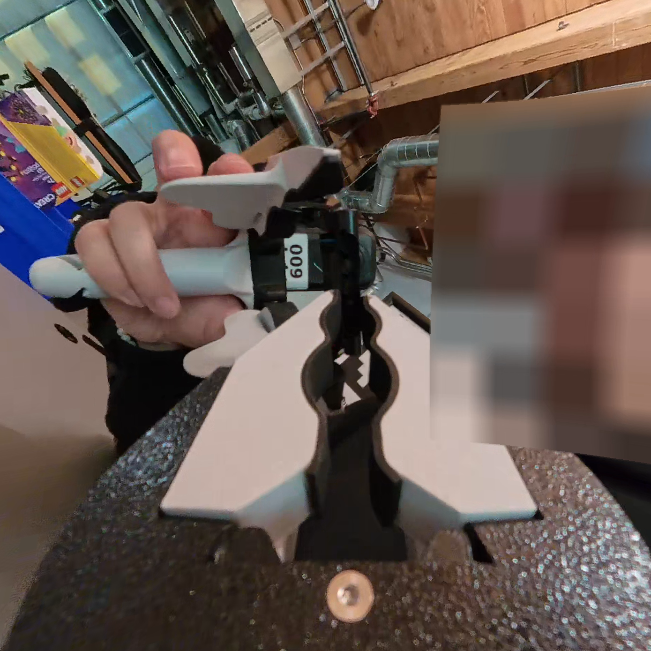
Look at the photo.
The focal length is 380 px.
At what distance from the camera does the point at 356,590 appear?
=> Depth: 0.051 metres.
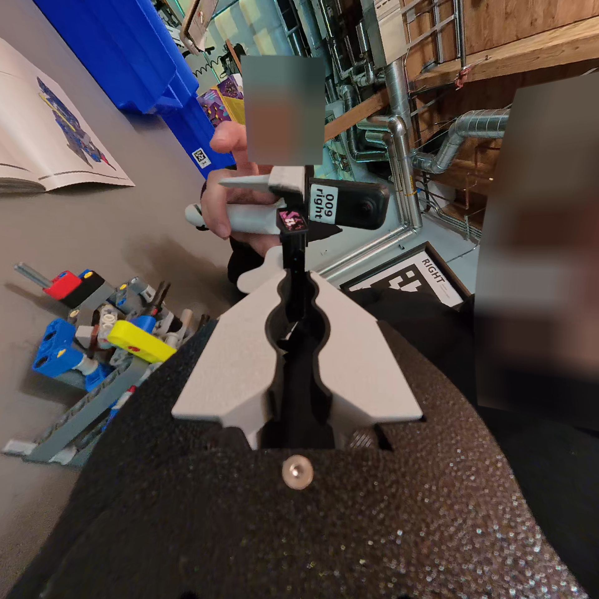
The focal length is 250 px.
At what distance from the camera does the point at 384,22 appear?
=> Depth: 2.672 metres.
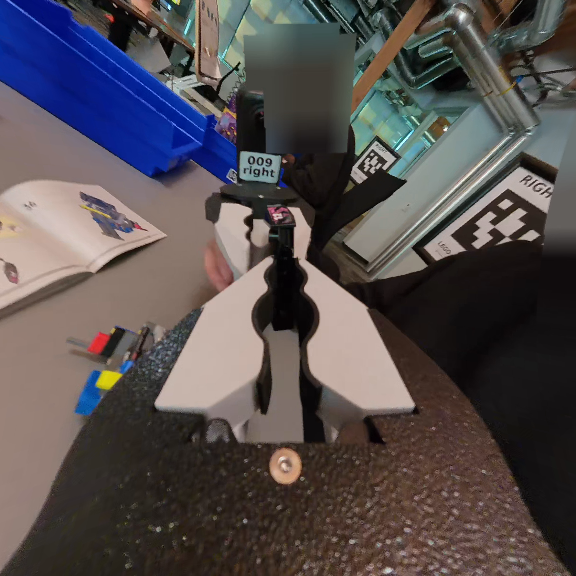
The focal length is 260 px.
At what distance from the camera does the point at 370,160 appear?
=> Depth: 1.790 metres.
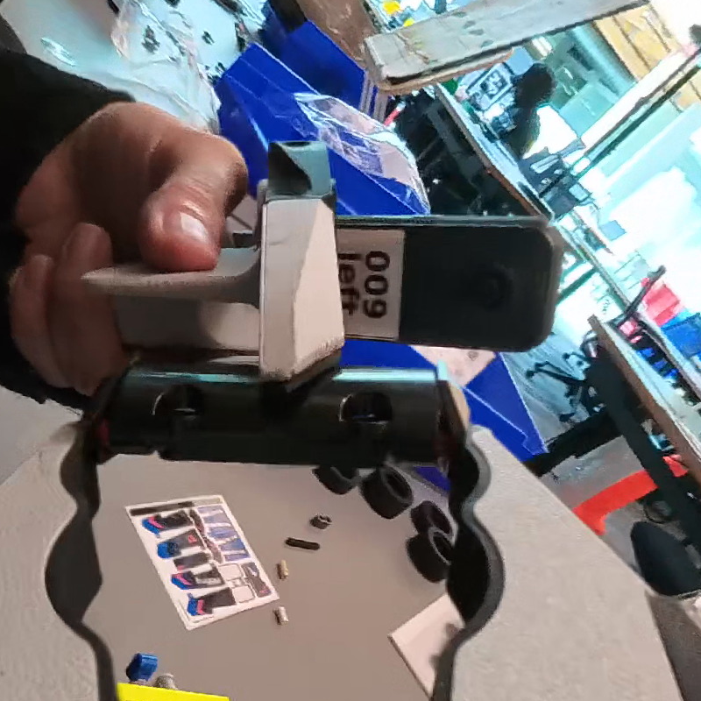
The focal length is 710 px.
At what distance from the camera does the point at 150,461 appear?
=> Depth: 0.421 metres.
